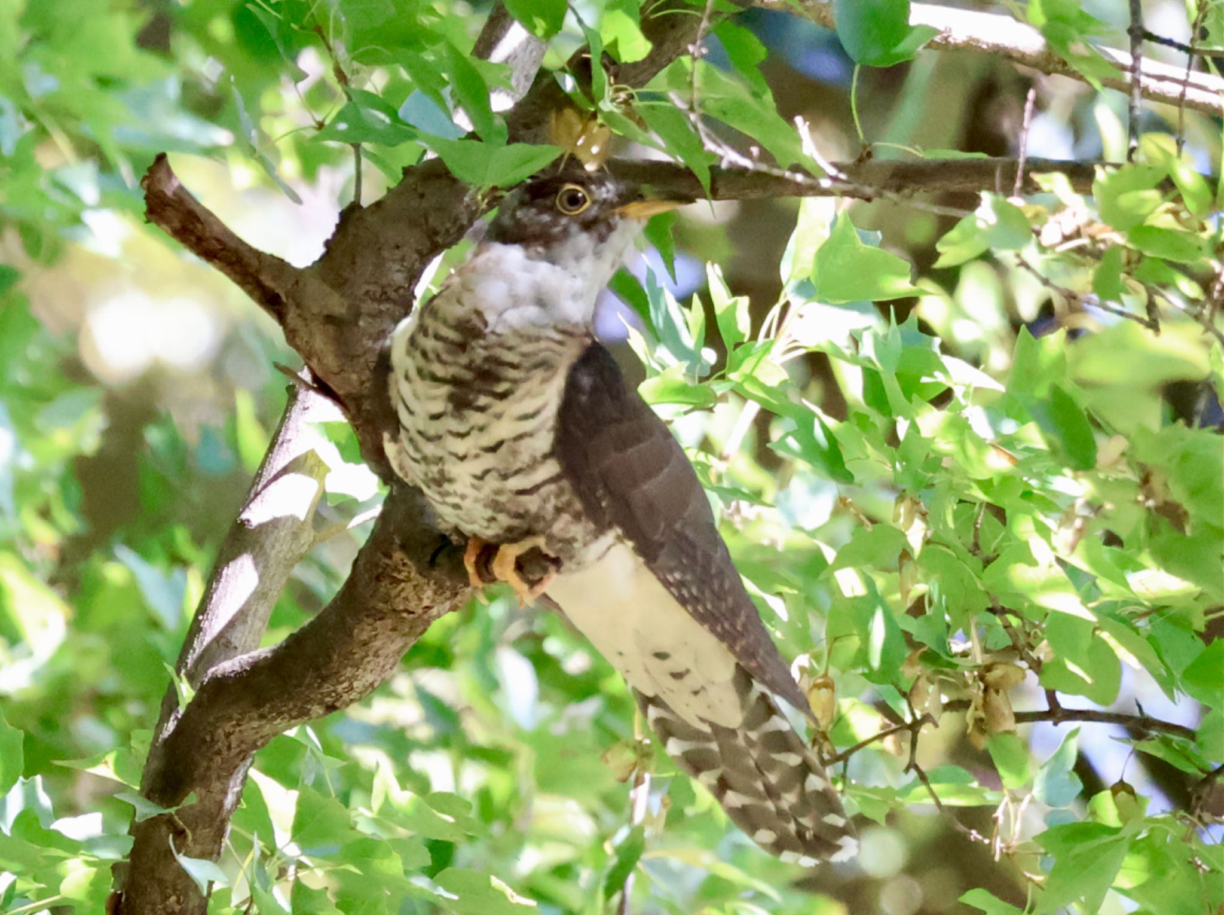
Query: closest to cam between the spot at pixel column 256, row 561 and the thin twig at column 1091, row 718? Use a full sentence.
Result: In this photo, of the spot at pixel column 256, row 561 and the thin twig at column 1091, row 718, the one closer to the camera is the thin twig at column 1091, row 718.
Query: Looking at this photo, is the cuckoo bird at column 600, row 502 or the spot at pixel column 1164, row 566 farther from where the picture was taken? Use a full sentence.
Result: Comparing the cuckoo bird at column 600, row 502 with the spot at pixel column 1164, row 566, the object at greater depth is the cuckoo bird at column 600, row 502.
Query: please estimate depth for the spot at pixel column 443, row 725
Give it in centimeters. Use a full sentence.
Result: The estimated depth of the spot at pixel column 443, row 725 from the camera is 75.3 cm.
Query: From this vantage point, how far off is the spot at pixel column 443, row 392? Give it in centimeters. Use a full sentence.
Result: From the lens, the spot at pixel column 443, row 392 is about 54.1 cm away.
